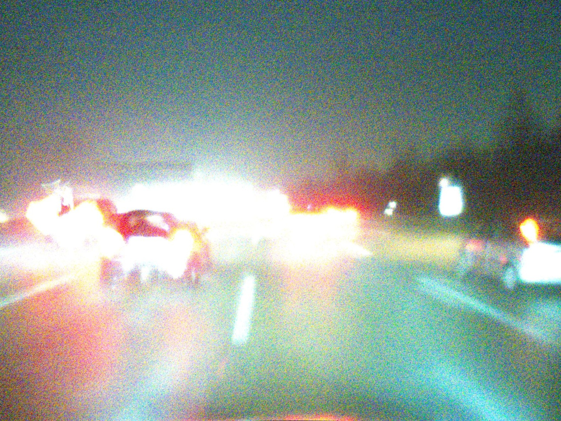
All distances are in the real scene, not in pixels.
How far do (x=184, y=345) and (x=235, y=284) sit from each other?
4.64 metres

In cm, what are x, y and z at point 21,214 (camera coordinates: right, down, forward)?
(-694, 10, 1534)

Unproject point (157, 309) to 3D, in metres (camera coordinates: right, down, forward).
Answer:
(-1.83, 1.41, 8.48)

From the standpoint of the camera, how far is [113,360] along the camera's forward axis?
5.73 meters

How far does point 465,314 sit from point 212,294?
4204 millimetres

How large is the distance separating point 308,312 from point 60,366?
3737mm

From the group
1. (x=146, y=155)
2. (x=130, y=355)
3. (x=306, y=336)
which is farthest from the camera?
(x=146, y=155)

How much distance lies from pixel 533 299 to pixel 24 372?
25.0 ft

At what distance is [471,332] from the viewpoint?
6979mm

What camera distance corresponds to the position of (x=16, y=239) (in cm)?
1534

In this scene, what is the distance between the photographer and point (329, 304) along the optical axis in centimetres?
889

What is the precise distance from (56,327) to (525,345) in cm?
567

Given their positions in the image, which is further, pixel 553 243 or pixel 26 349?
pixel 553 243

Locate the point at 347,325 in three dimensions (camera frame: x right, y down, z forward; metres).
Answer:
(0.88, 1.43, 7.40)

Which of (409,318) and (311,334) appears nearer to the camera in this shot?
(311,334)

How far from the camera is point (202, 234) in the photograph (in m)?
8.83

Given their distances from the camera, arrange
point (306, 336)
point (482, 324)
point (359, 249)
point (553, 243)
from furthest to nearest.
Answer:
point (359, 249), point (553, 243), point (482, 324), point (306, 336)

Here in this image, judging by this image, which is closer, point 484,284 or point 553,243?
point 553,243

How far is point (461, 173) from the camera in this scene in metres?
47.4

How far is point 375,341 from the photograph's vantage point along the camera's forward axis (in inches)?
256

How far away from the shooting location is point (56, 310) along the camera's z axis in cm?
828

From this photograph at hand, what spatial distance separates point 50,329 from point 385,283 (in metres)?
6.68

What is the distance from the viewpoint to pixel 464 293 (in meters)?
10.0
